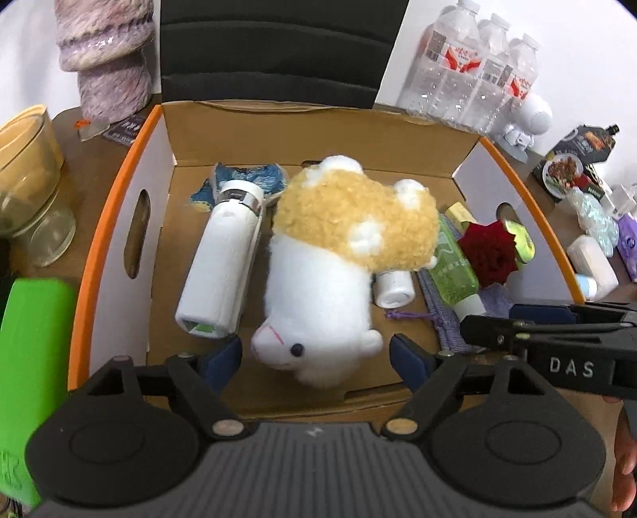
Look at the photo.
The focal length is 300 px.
- If the white flask were picked up and set down at the open cardboard box seen at (119, 239), which way would it have moved across the image: left or right?
- Left
- For the white flask to end up at the small white bottle seen at (394, 289), does it shift right or left?
- Right
- Toward the green spray bottle seen at (454, 267), how far does the open cardboard box seen at (119, 239) need to go in each camera direction: left/right, up/down, forward/back?
- 21.3 centimeters to the right, 1.6 centimeters down, 6.4 centimeters forward
